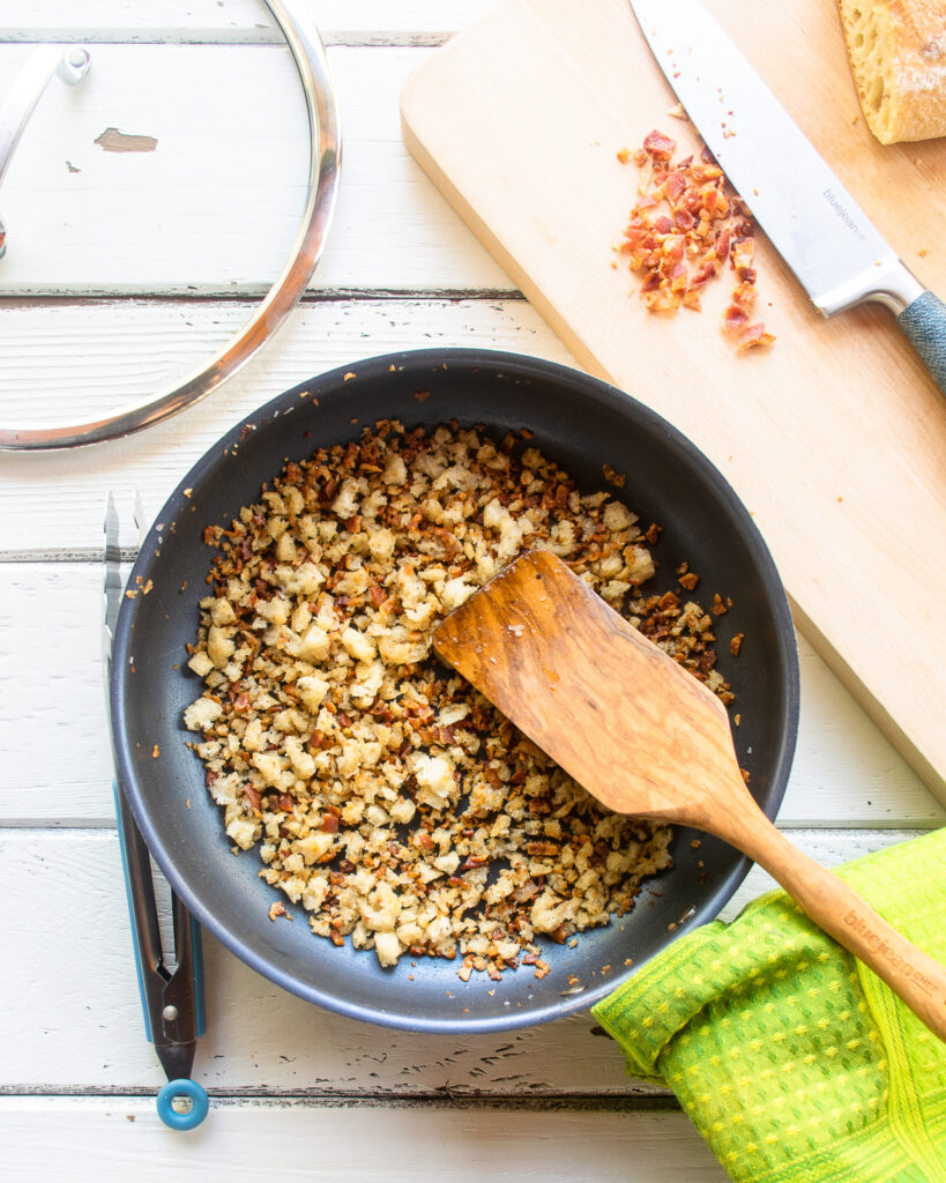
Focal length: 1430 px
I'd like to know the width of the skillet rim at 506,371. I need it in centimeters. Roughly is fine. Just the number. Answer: 27
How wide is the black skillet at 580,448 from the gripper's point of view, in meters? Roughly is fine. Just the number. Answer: 0.28
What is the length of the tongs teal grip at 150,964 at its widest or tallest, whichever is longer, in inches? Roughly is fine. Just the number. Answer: 11
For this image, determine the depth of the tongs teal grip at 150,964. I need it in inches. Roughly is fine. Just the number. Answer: 24
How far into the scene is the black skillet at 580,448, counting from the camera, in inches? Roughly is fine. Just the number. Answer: 24
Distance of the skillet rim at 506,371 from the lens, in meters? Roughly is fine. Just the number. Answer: 0.59
